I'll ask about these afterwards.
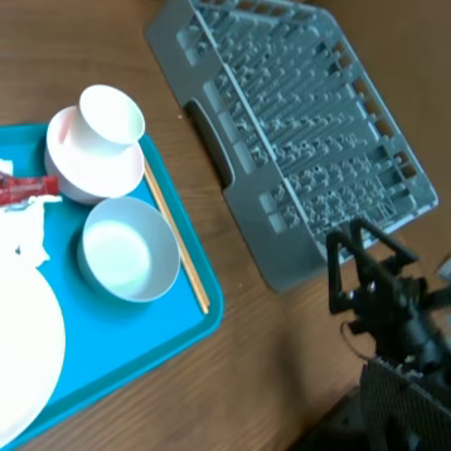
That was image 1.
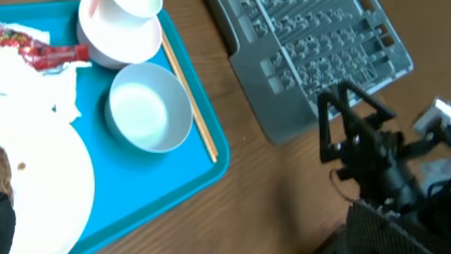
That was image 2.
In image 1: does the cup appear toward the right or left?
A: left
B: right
A

